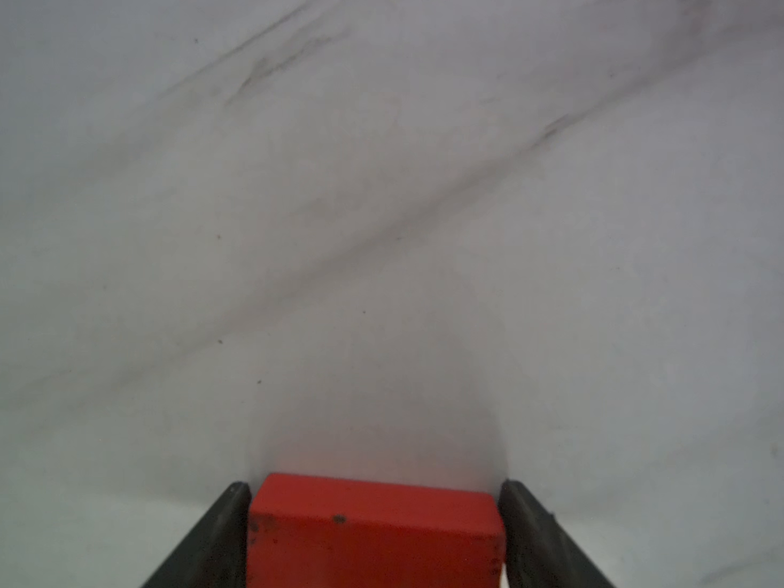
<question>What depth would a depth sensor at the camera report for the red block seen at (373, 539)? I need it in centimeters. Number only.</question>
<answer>7.9</answer>
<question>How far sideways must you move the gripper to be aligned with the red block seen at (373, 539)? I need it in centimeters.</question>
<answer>right: 0.1</answer>
